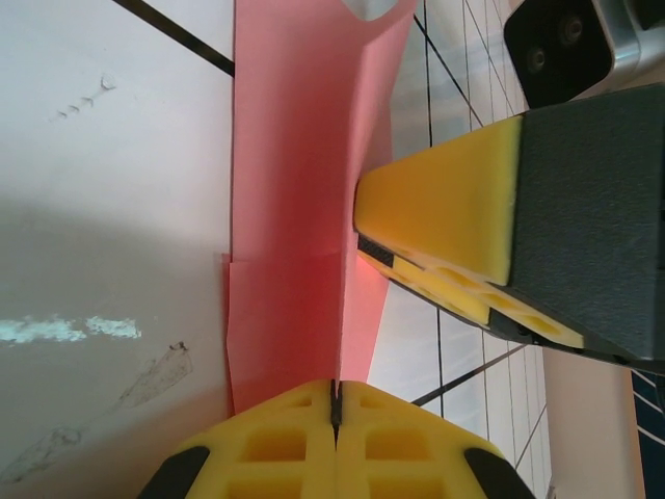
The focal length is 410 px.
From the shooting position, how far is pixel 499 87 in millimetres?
460

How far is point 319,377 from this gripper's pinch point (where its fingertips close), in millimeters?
13

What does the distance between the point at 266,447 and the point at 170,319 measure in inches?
1.19

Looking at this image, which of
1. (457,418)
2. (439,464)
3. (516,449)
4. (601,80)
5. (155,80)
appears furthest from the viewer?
(516,449)

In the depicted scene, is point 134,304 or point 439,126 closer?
point 134,304

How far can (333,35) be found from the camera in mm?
130

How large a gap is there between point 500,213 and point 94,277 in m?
0.076

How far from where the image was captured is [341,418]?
0.239ft

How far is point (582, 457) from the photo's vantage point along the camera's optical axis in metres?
0.595

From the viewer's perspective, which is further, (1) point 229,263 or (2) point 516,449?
(2) point 516,449

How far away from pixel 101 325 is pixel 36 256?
1.5 centimetres

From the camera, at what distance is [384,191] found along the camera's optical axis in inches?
3.98

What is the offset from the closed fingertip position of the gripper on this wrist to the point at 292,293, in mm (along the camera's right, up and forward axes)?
(-11, 23, 13)

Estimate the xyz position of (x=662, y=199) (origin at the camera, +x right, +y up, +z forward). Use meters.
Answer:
(0.065, 0.010, 0.080)

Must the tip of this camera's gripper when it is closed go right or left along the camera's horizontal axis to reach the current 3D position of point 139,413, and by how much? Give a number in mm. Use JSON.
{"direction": "left", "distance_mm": 36}

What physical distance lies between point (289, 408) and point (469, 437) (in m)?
0.032

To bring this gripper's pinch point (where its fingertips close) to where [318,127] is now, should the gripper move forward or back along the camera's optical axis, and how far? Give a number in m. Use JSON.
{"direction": "forward", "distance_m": 0.024}

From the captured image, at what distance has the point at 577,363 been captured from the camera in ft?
2.012

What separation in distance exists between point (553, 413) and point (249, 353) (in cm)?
67.0

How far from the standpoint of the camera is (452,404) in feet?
0.737

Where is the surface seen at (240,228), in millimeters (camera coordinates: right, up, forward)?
(-21, 6, 97)

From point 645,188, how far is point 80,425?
0.110m

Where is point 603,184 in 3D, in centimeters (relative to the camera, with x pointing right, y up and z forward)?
(5.4, 1.3, 8.0)

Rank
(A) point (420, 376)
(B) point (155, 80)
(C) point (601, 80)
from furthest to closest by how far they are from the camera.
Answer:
(A) point (420, 376)
(C) point (601, 80)
(B) point (155, 80)

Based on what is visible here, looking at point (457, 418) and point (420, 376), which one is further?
point (457, 418)

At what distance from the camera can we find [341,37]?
0.434ft

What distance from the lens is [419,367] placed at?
0.188 metres
